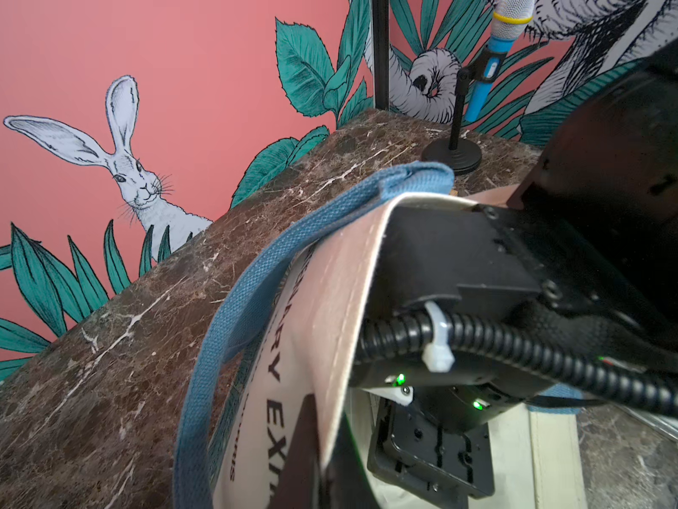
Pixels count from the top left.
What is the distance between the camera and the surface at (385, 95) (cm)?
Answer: From the lens, the surface at (385, 95) is about 87.7cm away.
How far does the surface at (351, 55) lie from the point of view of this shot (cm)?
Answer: The camera is separated from the surface at (351, 55) by 71.6cm.
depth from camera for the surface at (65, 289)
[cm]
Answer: The surface at (65, 289) sits 44.9cm from the camera.
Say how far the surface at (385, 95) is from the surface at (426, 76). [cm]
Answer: A string stretched from the surface at (385, 95) to the surface at (426, 76) would measure 12.9cm.
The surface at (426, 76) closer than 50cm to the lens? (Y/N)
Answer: N
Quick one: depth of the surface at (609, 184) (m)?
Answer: Measured from the camera, the surface at (609, 184) is 0.088m away.
